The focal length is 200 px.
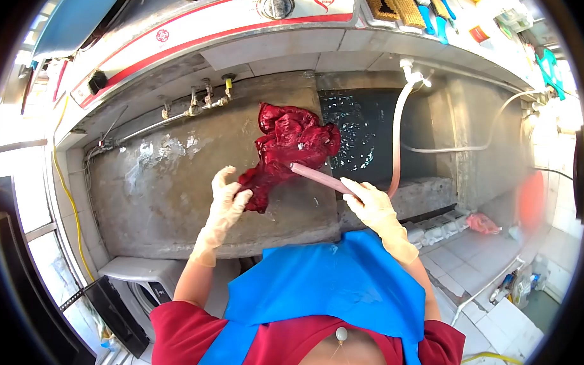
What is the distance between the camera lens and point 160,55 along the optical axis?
0.253 m

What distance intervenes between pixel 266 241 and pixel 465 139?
942mm

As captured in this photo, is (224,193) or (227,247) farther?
(227,247)

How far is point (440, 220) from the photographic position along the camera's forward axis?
51.98 inches

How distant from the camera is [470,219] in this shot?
114.1 centimetres

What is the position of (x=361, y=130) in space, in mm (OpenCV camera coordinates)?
(297, -220, 776)

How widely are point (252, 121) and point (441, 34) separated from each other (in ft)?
2.037

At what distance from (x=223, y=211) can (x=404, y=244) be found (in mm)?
387

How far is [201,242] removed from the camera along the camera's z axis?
379 millimetres

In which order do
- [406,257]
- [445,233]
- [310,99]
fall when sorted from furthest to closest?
[445,233] → [310,99] → [406,257]

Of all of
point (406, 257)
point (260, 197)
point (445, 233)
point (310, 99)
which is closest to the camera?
point (406, 257)

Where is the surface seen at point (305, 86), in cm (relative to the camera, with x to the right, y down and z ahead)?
(4.5, -30.8, 57.9)

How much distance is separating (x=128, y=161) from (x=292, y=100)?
28.08 inches

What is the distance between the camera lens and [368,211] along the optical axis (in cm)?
38.0

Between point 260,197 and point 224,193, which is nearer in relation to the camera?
point 224,193

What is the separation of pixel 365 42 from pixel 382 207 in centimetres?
37.3

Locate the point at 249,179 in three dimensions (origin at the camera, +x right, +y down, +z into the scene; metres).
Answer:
(-0.097, -0.006, 0.444)

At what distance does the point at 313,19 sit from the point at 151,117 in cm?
67.1

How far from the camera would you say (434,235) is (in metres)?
1.184

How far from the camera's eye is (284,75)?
0.566 metres

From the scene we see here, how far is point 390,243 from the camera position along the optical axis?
356 millimetres

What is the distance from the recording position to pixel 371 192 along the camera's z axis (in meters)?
0.378

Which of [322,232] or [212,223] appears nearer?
[212,223]
